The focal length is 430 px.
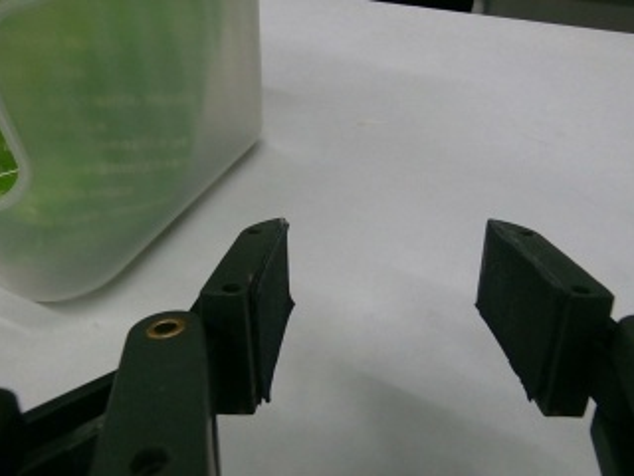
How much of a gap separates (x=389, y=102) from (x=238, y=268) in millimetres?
193

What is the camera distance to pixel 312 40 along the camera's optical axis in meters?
0.316

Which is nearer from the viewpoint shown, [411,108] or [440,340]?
[440,340]

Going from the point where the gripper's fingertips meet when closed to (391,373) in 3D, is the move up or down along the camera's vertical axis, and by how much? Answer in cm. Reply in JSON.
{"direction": "down", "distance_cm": 3.5}

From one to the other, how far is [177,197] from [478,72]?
0.208 m

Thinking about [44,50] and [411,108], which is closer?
[44,50]

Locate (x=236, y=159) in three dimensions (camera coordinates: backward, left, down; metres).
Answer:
(-0.210, 0.038, -0.038)

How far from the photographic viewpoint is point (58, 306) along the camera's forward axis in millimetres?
154

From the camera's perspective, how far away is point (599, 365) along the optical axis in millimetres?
68

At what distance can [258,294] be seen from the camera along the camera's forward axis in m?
0.076

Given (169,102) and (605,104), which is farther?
(605,104)

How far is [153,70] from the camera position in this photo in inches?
5.35

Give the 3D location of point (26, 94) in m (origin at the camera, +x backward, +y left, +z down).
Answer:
(-0.104, 0.067, -0.033)

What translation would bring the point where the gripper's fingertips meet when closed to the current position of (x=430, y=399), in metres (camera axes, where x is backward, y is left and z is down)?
(-0.011, -0.016, 0.040)

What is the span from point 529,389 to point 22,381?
140 millimetres

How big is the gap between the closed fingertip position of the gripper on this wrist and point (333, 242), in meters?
0.058

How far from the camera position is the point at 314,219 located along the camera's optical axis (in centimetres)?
17.9

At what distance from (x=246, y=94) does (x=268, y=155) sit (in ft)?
0.109

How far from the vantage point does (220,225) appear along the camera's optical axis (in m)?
0.179

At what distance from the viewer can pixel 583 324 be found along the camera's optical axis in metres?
0.068

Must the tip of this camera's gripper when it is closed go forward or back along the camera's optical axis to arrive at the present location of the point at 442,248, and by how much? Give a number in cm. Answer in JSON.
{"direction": "forward", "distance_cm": 5.2}

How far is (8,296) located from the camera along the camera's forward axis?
15.8cm

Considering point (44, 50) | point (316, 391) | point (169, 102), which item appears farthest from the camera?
point (169, 102)

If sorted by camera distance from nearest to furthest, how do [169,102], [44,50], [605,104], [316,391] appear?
[44,50], [316,391], [169,102], [605,104]

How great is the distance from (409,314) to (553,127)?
0.494 feet

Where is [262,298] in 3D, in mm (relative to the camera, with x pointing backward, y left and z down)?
(-79, 10, 11)

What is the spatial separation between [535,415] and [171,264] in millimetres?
132
